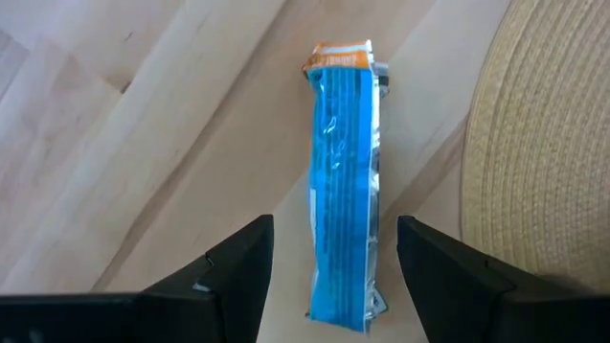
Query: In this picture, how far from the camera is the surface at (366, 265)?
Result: 12.4 cm
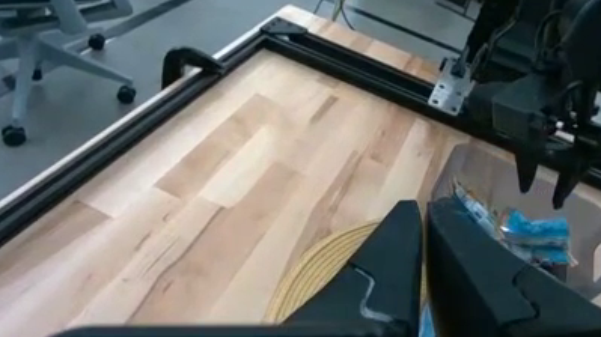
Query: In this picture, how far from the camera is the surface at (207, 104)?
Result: 66.3 cm
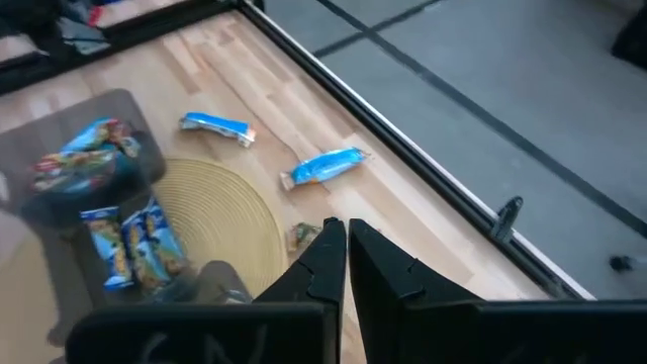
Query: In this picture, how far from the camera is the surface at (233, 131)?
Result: 52.4 cm
